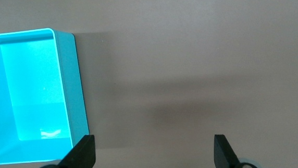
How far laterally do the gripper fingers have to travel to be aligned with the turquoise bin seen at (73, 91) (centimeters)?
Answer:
23.0 cm to the left
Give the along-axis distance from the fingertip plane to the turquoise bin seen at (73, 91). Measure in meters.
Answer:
0.342 m
